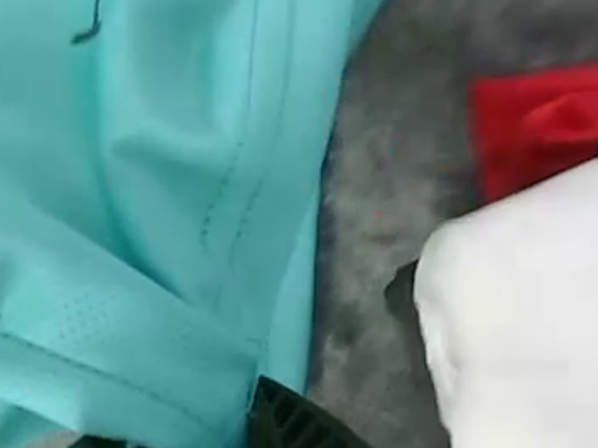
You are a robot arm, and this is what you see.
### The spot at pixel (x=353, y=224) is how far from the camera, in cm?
About 20.3 cm.

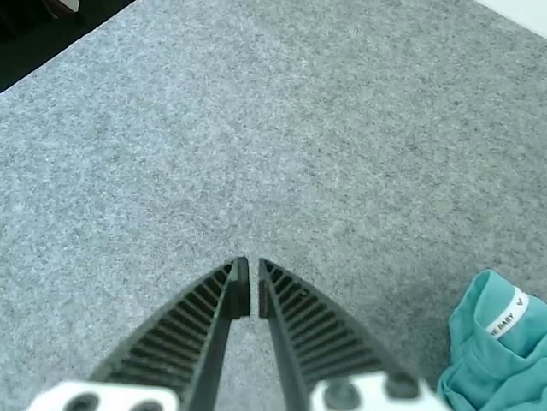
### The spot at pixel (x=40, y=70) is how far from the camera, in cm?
About 36.2 cm.

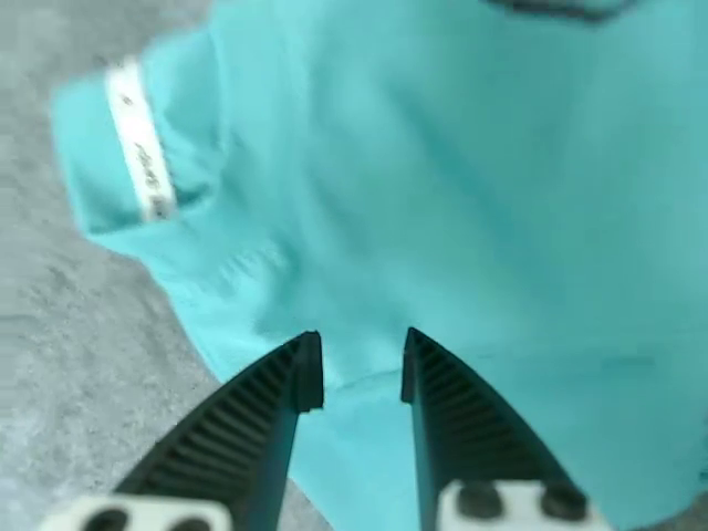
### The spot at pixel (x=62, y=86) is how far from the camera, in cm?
About 16.6 cm.

